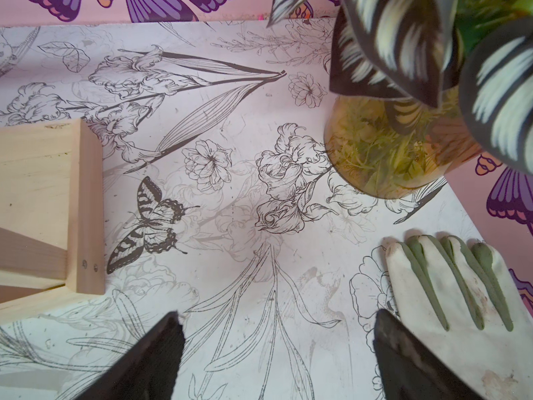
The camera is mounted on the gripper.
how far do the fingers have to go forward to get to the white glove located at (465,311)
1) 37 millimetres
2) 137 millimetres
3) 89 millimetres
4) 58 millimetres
3)
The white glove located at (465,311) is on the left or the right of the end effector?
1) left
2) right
2)
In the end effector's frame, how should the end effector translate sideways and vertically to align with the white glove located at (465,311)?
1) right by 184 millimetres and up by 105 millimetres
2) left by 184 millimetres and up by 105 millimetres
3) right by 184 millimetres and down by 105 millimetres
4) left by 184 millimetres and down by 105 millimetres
3)
